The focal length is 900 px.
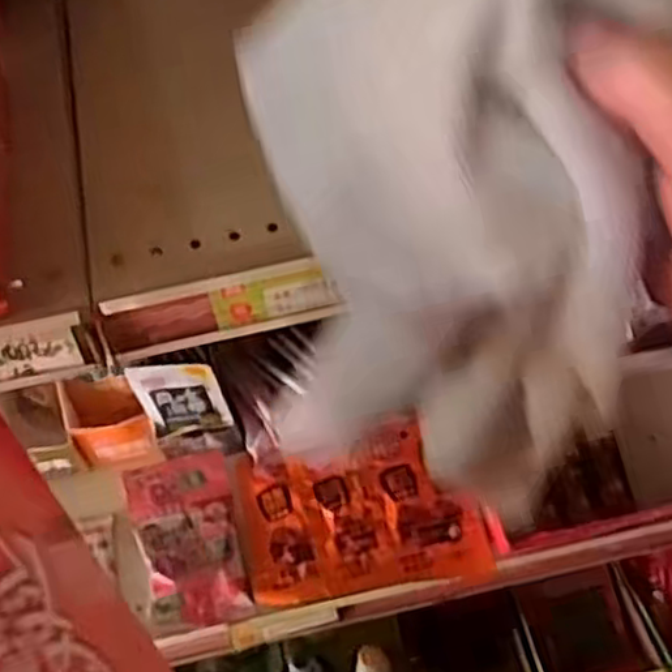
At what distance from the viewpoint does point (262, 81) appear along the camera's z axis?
0.25 metres

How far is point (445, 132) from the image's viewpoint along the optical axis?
8.77 inches

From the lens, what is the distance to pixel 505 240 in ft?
0.77

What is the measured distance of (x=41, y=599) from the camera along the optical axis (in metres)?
0.24

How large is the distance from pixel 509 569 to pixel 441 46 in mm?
592

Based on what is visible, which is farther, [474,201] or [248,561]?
[248,561]

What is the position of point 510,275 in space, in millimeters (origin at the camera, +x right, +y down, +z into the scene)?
(47, -16, 239)

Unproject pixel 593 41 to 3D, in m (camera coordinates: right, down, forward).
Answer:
(0.062, -0.071, 0.215)

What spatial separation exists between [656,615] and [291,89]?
1.03 metres

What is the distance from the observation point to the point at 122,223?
0.47m

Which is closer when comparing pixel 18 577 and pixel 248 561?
pixel 18 577

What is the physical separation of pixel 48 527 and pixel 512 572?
1.791 ft

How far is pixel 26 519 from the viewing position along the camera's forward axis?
0.816ft

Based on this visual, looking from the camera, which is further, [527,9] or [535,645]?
[535,645]

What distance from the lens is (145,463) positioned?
0.81 meters

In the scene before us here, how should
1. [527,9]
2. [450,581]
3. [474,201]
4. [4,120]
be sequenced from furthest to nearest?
[450,581], [4,120], [474,201], [527,9]

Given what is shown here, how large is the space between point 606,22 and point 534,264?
62mm

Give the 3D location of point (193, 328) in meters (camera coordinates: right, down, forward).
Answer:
(-0.071, -0.004, 0.448)

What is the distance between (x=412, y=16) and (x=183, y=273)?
0.822 ft

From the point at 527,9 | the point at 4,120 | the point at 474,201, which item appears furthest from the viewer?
the point at 4,120

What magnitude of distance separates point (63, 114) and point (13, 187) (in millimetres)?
60

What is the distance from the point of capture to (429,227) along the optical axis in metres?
0.24

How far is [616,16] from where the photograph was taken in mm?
214
